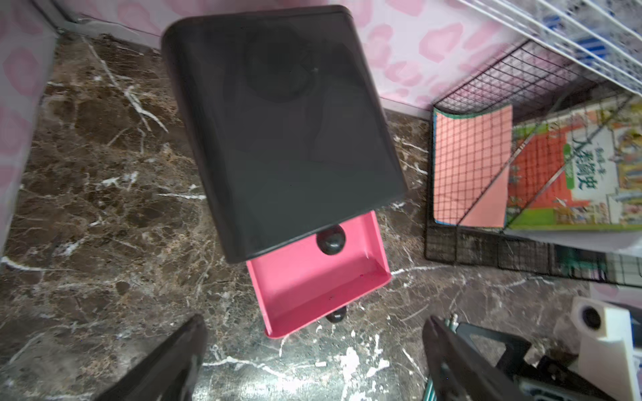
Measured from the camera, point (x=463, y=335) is 29.0 cm away.
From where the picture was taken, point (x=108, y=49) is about 33.2 cm away.
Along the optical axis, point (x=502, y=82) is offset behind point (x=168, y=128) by 5.7 cm.
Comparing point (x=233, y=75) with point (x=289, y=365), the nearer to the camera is point (x=233, y=75).
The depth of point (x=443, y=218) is 43.3 cm.
